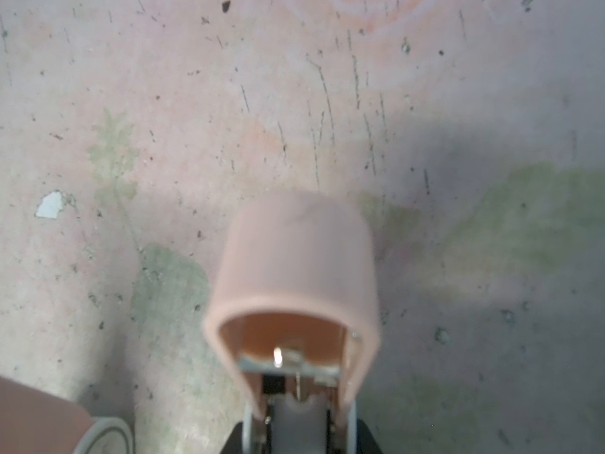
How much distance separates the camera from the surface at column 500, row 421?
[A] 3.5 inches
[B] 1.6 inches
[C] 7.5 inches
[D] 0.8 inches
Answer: [A]
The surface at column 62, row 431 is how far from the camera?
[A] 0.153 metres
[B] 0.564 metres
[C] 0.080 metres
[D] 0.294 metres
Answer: [C]
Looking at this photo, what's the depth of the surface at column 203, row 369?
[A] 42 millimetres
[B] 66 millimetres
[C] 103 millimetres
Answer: [C]
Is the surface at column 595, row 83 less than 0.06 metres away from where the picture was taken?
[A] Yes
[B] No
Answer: [B]
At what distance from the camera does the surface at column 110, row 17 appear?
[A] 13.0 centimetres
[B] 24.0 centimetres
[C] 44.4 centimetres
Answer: [A]
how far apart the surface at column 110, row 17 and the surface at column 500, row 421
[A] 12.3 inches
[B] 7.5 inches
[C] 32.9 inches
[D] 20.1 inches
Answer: [B]
